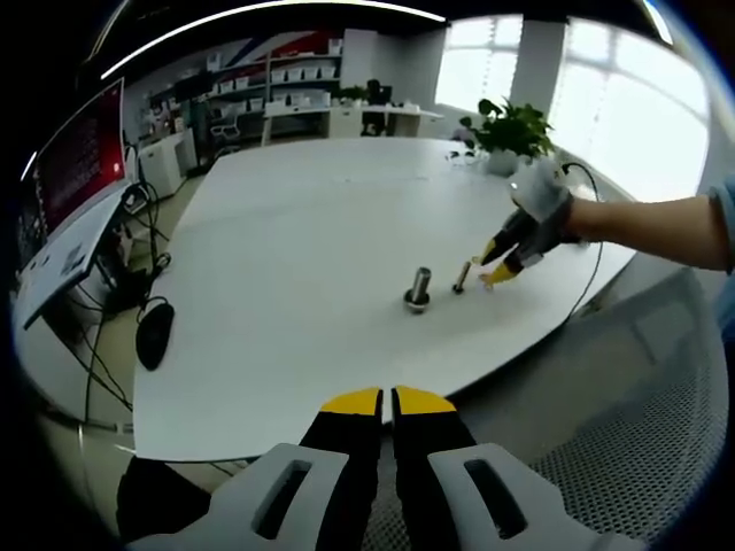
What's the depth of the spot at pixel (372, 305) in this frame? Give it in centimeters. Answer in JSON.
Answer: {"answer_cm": 34.3}
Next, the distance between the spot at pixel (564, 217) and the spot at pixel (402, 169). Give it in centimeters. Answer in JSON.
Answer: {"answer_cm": 61.9}
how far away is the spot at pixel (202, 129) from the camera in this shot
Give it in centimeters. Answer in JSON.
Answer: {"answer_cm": 250.4}
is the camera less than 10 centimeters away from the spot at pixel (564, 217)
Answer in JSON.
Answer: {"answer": false}
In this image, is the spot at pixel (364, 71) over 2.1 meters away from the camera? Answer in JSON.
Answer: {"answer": true}
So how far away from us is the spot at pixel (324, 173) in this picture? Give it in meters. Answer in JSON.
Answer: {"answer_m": 0.679}
